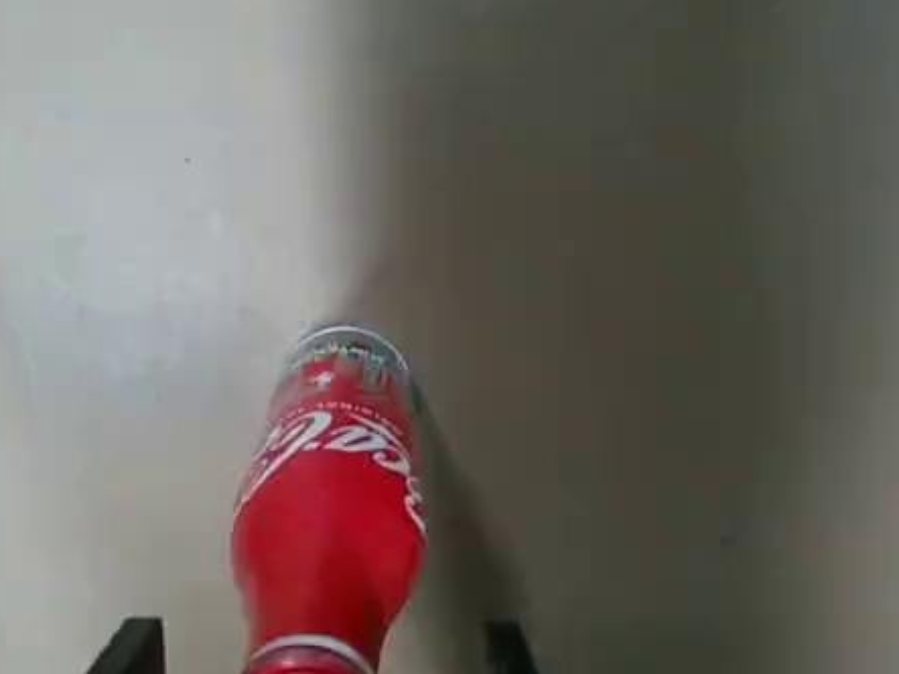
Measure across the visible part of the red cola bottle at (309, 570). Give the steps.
Real size ~ 4.6 cm
Opposite edges: (233, 569), (416, 573)
Size in pixels = sqrt((416 - 233)**2 + (573 - 569)**2) = 183 px
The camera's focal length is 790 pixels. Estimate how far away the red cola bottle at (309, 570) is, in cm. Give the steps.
Depth = focal length * real size / size in pixels = 790 * 4.6 / 183 = 19.9 cm
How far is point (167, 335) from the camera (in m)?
0.30
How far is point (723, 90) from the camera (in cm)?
26.7
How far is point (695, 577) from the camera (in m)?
0.34
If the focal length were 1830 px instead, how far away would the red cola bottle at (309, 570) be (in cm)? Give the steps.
Depth = focal length * real size / size in pixels = 1830 * 4.6 / 183 = 46.0 cm
